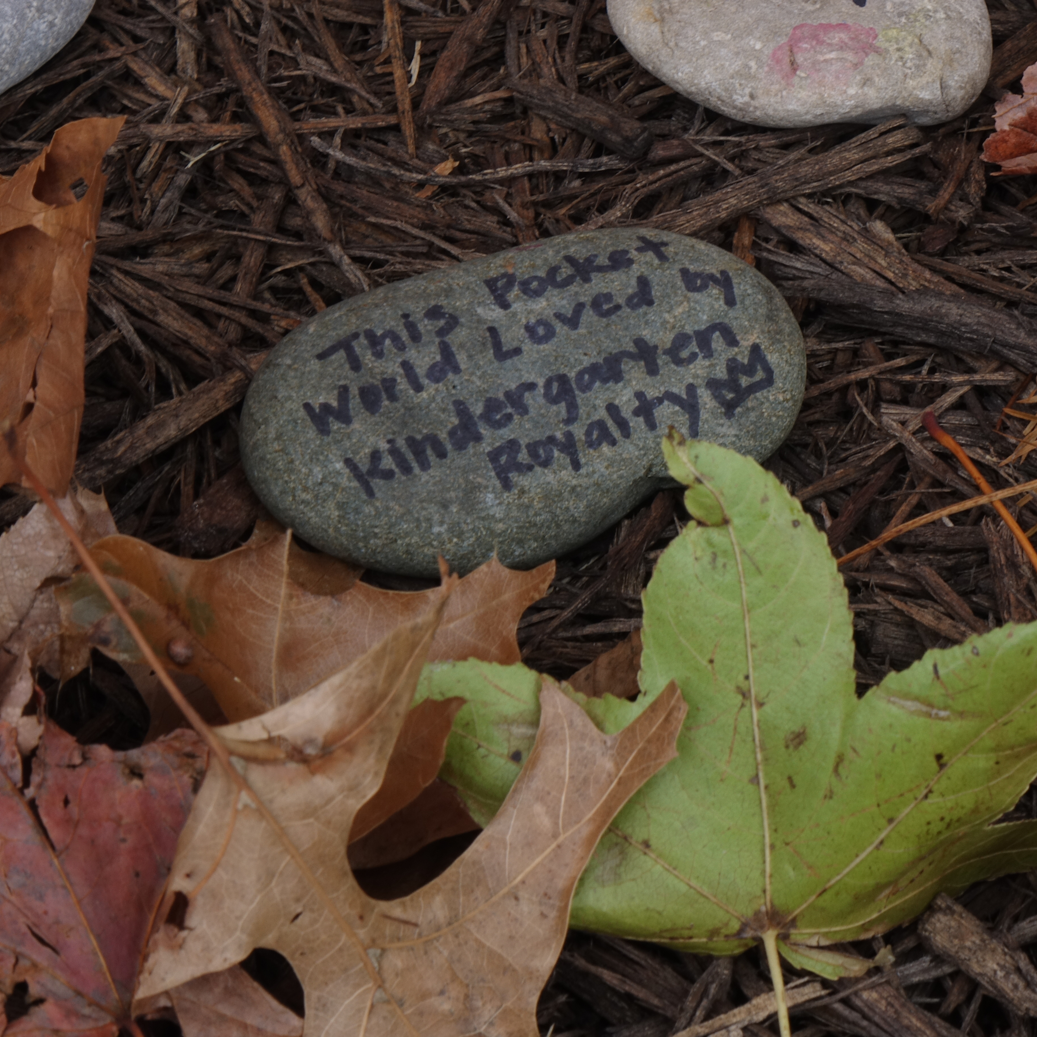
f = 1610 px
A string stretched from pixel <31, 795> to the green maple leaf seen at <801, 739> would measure 4.9 inches.
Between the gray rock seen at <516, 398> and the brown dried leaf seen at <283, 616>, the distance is 2.9 inches.
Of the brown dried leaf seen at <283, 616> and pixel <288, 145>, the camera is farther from pixel <288, 145>.
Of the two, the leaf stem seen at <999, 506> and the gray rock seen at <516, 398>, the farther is the gray rock.
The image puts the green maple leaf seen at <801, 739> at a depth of 10.4 inches.
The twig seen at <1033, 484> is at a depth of 12.1 inches.
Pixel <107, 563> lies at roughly 10.3 inches from the camera.
